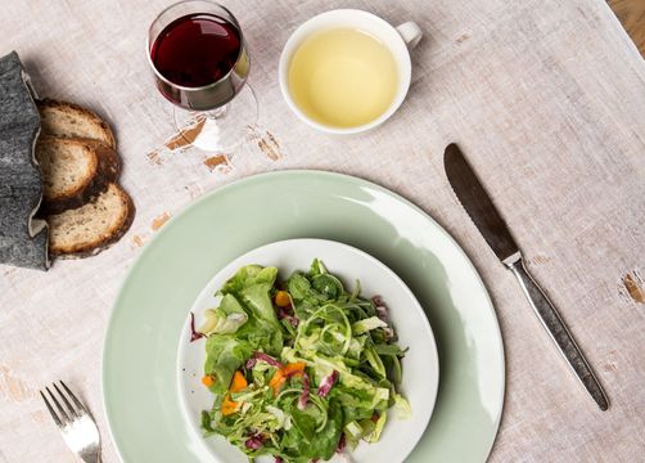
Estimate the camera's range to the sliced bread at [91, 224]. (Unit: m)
0.801 metres

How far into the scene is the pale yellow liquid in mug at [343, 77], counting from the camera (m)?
0.784 metres

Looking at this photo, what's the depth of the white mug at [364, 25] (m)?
0.777 metres

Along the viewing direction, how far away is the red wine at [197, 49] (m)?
0.759 metres

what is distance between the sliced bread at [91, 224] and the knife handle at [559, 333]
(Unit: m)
0.346 metres

